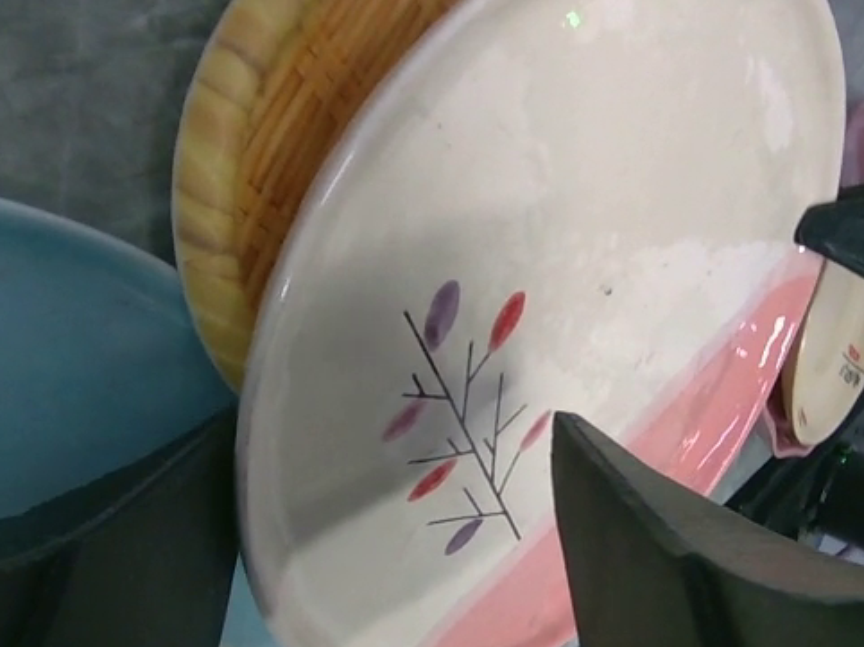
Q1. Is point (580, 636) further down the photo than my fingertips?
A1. yes

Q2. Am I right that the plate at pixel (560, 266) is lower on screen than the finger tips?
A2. no

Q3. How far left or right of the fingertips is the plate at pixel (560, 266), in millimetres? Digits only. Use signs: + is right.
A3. +36

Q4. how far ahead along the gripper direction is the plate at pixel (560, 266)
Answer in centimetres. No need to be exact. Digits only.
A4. 4

